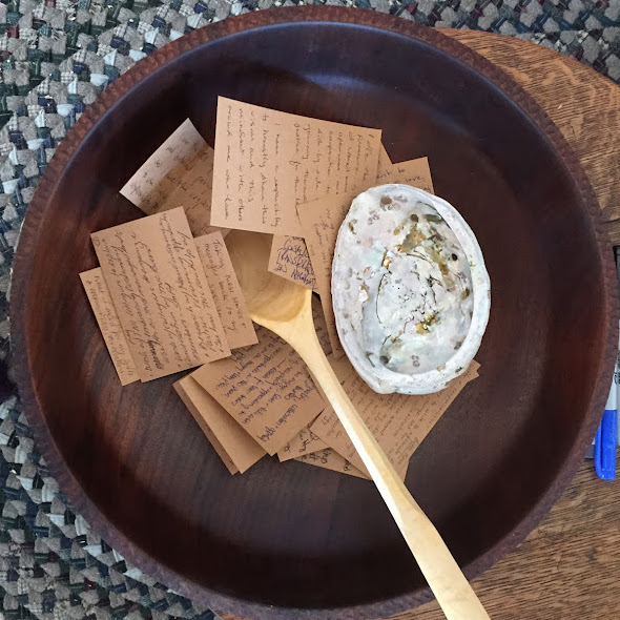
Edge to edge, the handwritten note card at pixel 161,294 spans 53 millimetres.
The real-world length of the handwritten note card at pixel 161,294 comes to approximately 88 millimetres.
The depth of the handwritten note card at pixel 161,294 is 587 millimetres.
